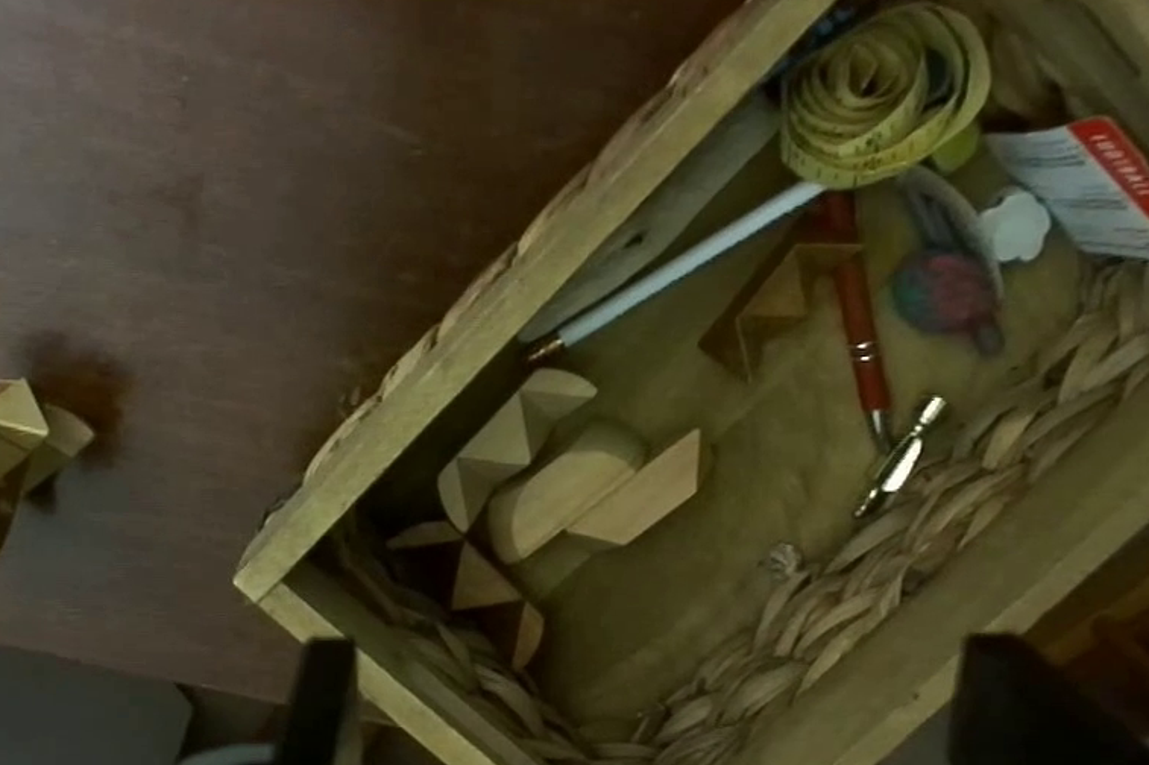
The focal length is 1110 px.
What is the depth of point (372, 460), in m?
0.335
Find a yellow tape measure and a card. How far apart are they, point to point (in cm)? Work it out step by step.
Yellow tape measure: pixel (885, 99), depth: about 36.5 cm
Card: pixel (1105, 192), depth: about 36.4 cm
Offset in the image plane: about 7.8 cm
Depth offset = 36.5 - 36.4 = 0.1 cm
Distance = sqrt(offset in the image plane^2 + depth offset^2) = sqrt(7.8^2 + 0.1^2) = 7.8 cm
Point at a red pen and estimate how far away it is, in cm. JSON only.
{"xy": [859, 319], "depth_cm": 42.3}
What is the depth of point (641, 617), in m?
0.465
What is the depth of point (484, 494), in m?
0.443
